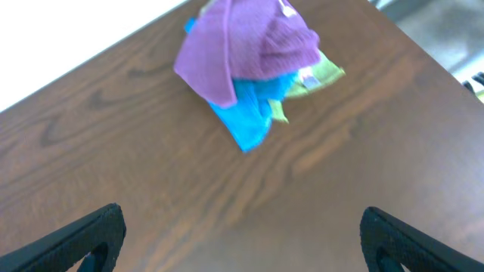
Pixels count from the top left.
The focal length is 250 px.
Assuming x increases rightward, does the yellow-green cloth at x=328, y=72 have a larger x-coordinate than the image's centre pixel?
yes
To slide the yellow-green cloth at x=328, y=72 away from the centre of the photo, which side of it should I push, left or right?
left
